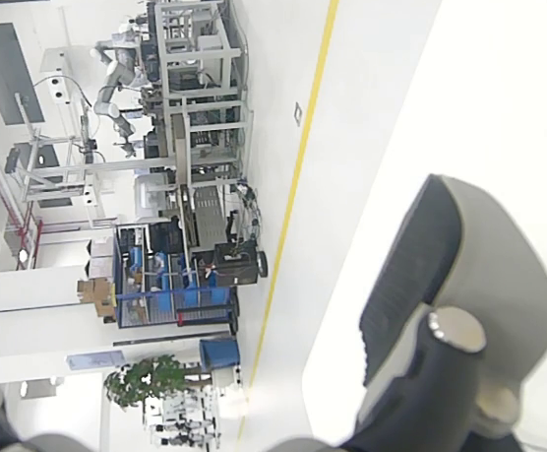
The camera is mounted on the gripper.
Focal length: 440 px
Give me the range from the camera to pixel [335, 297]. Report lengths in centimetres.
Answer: Roughly 65.2 cm.
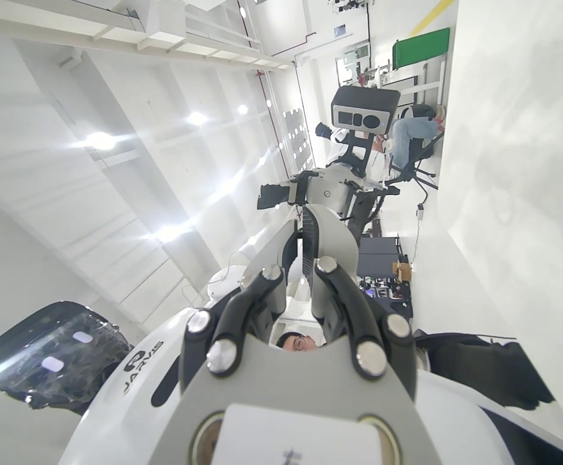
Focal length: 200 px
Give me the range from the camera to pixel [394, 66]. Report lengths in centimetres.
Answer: Roughly 213.0 cm.
